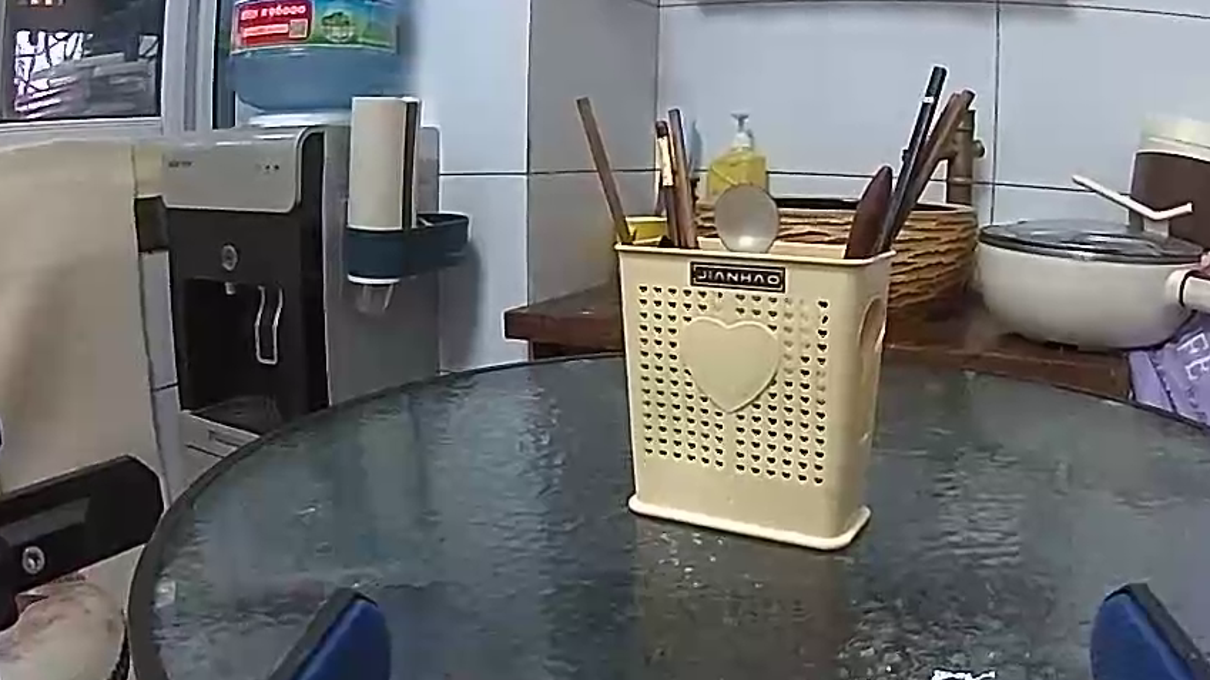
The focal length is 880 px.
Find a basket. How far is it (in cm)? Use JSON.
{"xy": [748, 354], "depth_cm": 45.9}
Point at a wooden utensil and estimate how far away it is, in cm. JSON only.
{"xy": [875, 200], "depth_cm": 42.9}
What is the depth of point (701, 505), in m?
0.492
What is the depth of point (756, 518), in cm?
47.8
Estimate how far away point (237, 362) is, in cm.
112.2
